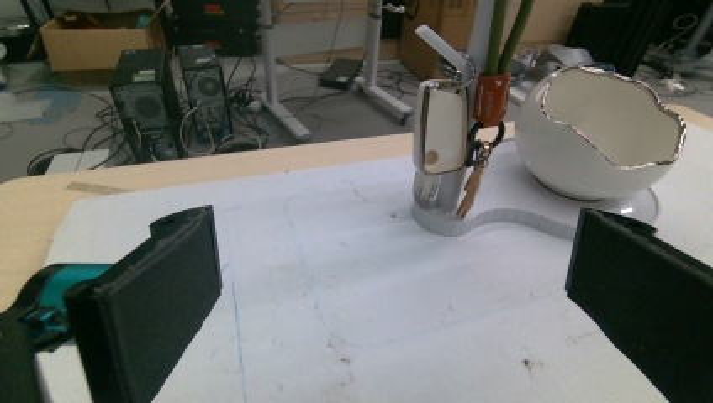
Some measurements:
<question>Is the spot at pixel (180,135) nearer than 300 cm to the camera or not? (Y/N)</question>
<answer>Y</answer>
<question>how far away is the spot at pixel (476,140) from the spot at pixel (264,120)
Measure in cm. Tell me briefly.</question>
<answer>Around 168 cm, point to point.</answer>
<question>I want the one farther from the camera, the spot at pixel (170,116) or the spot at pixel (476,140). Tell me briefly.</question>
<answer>Looks like the spot at pixel (170,116).</answer>
